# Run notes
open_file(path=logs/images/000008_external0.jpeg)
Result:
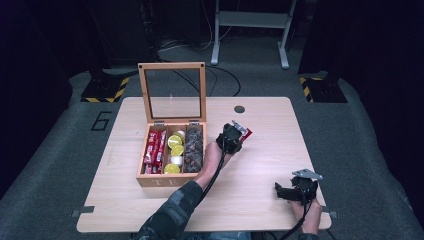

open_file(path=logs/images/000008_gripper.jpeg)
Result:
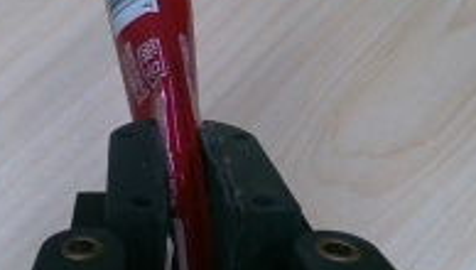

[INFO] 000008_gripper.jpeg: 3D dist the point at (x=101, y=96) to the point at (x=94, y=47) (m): 0.022
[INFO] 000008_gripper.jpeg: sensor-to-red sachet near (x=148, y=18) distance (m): 0.110
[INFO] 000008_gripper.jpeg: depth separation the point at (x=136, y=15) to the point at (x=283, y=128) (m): 0.086
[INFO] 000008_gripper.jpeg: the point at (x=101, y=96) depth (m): 0.191
